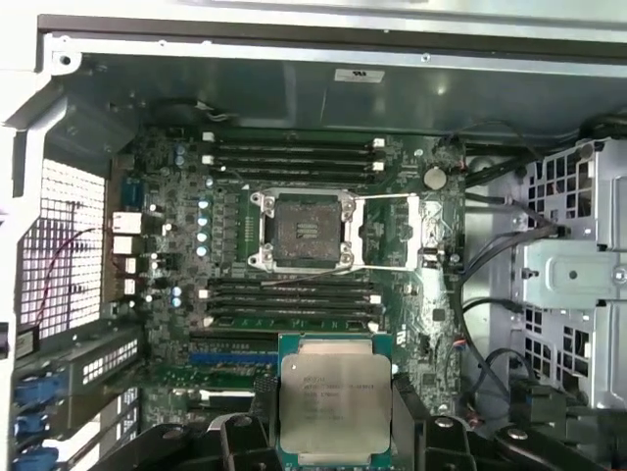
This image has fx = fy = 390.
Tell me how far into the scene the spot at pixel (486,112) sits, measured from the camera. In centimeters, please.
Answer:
Depth: 29.0 centimeters.
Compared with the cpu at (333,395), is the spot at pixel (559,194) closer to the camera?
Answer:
No.
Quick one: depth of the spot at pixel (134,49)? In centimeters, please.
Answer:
20.0 centimeters or so.
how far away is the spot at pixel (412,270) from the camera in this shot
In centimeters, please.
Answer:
34.4 centimeters from the camera.
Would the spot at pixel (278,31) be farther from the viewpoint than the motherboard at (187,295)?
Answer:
No.
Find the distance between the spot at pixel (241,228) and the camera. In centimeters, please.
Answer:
Somewhere near 34.7 centimeters.
